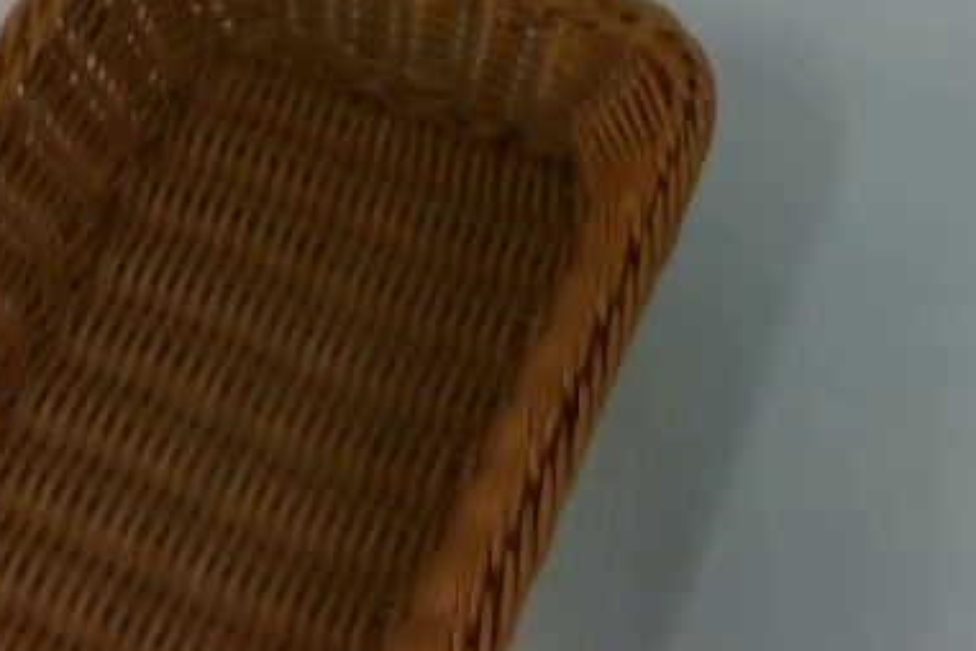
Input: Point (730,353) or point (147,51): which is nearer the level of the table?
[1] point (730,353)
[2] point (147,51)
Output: 1
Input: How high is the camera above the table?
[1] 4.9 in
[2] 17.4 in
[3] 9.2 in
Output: 2
